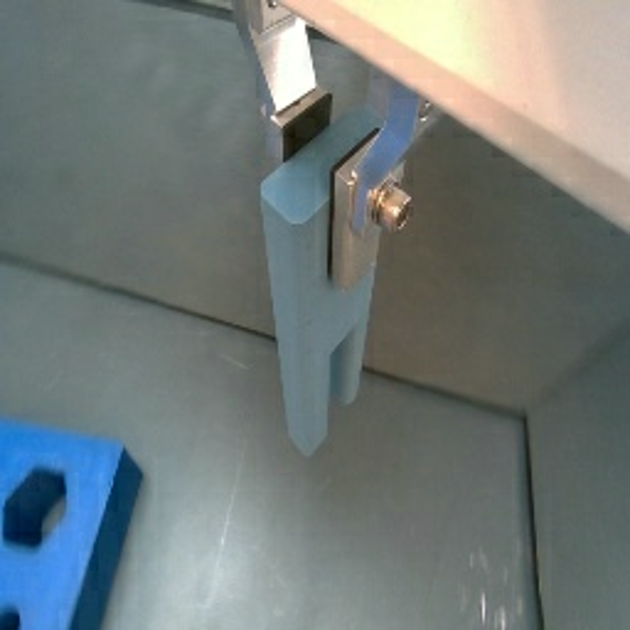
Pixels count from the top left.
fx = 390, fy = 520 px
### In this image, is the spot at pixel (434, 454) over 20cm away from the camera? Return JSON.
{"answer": true}

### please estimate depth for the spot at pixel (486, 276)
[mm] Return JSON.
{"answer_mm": 340}

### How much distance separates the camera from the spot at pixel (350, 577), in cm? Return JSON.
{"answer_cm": 29.9}

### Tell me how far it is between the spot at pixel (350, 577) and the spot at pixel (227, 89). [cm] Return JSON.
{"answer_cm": 32.8}

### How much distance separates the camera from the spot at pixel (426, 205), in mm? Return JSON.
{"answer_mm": 336}

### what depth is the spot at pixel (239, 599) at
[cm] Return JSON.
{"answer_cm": 28.8}

